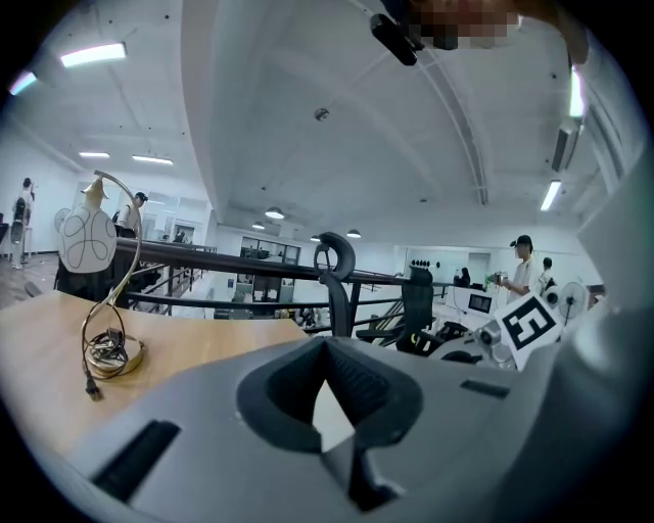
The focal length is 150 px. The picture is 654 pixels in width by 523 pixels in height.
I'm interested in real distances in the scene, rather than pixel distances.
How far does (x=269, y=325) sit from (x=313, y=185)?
4.118 meters

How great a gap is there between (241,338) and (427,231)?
546.5 centimetres

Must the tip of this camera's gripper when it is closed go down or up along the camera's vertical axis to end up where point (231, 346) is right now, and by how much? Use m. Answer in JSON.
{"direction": "down", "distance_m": 0.208}

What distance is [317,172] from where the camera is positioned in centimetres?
341.6

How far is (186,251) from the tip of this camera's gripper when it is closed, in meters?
0.736

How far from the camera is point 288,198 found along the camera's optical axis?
4.724m

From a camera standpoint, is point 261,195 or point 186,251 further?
point 261,195

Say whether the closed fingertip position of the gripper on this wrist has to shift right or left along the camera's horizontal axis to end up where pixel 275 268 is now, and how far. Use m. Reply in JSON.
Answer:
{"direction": "left", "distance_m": 0.253}

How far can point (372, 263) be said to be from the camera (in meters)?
5.891

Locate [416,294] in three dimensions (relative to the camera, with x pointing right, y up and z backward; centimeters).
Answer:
(84.3, -31.0, -130.0)

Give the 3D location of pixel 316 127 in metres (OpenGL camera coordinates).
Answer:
(-0.161, 2.307, -2.151)

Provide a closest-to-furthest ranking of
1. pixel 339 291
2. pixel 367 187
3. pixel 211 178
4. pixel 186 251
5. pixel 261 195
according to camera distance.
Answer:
pixel 339 291 < pixel 186 251 < pixel 211 178 < pixel 367 187 < pixel 261 195

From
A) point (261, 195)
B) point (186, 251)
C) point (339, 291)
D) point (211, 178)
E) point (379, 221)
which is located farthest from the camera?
point (379, 221)

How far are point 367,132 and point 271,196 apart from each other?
3477 millimetres

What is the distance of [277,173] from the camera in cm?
345.0

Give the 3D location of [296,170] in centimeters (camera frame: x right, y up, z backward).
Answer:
(-69.2, 220.1, -336.2)

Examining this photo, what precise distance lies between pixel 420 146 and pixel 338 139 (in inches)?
60.70

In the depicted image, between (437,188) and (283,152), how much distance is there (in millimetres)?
3858

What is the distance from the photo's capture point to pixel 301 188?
414.1cm

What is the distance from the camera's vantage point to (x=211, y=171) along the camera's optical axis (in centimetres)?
181.1

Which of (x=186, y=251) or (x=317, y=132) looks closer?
(x=186, y=251)

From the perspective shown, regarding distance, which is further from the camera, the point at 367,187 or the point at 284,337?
the point at 367,187

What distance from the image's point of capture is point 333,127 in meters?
2.139

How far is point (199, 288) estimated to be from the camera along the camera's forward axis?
2572mm

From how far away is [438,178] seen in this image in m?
2.913

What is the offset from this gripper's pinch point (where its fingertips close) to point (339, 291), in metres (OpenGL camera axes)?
(0.029, -0.027, -0.294)

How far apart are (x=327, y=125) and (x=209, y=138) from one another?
183.2 cm
